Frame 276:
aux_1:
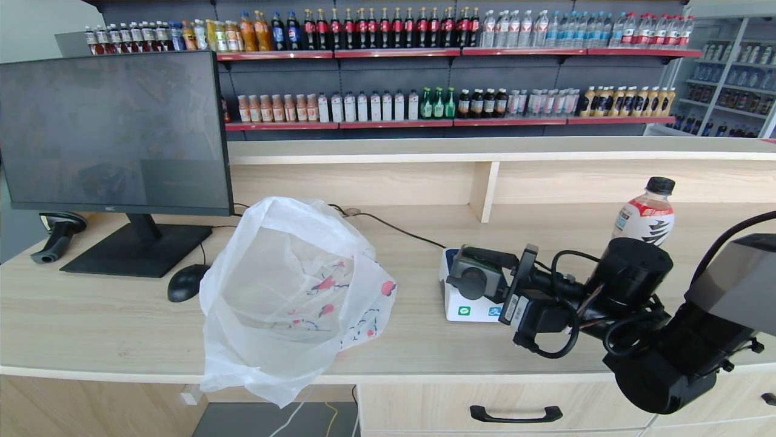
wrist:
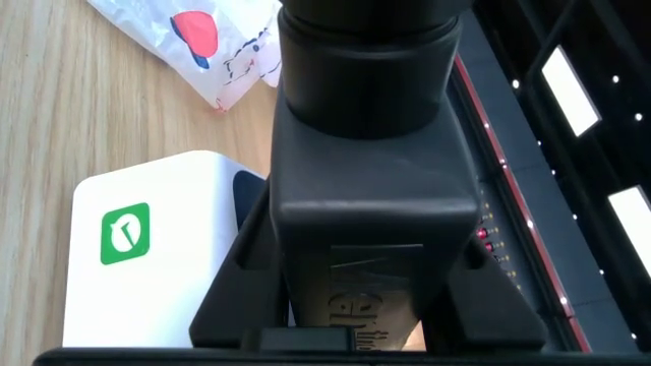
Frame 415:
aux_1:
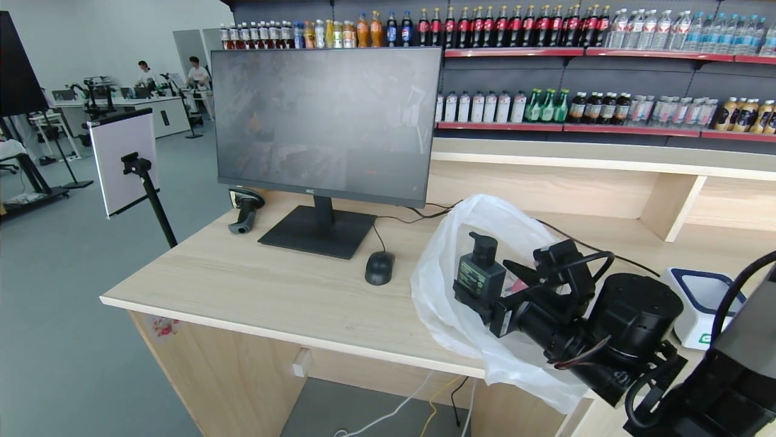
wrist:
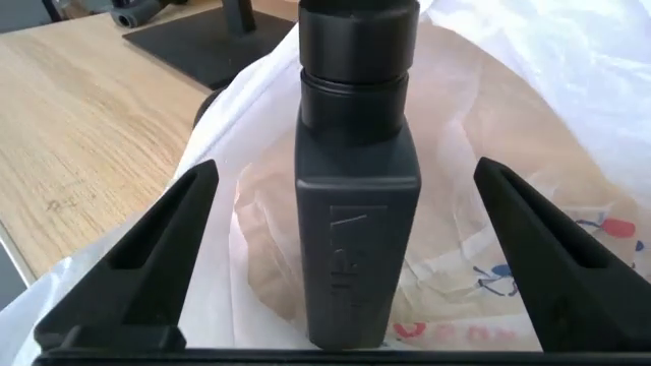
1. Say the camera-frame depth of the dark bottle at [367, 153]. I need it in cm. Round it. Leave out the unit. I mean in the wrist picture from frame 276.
6
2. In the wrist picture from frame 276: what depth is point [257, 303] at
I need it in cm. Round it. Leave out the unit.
7
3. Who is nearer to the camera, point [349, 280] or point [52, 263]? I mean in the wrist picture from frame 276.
point [349, 280]
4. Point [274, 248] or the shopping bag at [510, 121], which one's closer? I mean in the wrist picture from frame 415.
point [274, 248]
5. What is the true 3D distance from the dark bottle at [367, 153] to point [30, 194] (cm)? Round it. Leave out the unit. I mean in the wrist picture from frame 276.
12
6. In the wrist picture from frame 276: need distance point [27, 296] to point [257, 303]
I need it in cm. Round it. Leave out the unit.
8
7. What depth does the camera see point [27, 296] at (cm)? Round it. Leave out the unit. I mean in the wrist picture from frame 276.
10
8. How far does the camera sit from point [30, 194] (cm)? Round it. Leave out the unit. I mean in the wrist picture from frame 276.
11
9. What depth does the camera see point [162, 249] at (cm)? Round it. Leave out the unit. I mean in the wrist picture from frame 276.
10
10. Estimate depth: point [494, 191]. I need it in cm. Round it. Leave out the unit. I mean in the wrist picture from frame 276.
217
